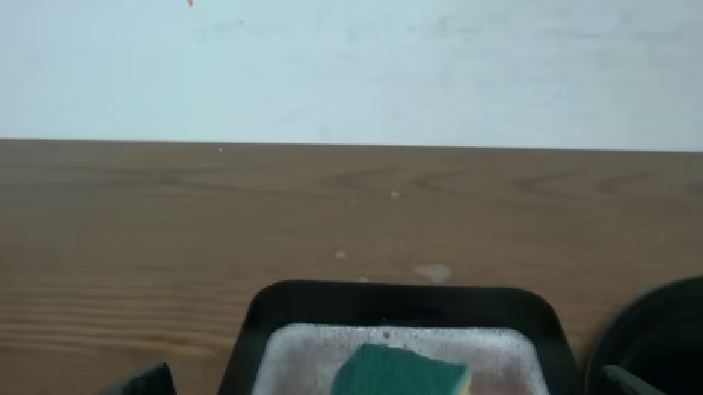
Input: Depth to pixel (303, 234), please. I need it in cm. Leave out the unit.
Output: 44.2
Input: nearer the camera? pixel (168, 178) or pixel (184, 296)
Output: pixel (184, 296)
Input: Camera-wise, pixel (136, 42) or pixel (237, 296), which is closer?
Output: pixel (237, 296)
